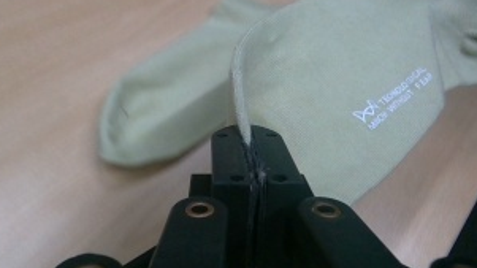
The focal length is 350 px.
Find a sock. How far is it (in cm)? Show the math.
Pixel: (338, 83)
Endpoints: (300, 0), (433, 119)
Size in the image = sqrt((433 - 300)^2 + (119 - 0)^2) = 178 px
Real size: about 6.9 cm
Distance from the camera = focal length * real size / size in the image = 350 * 6.9 / 178 = 13.6 cm
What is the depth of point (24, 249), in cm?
16.0
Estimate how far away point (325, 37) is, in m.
0.14
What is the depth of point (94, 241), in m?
0.17
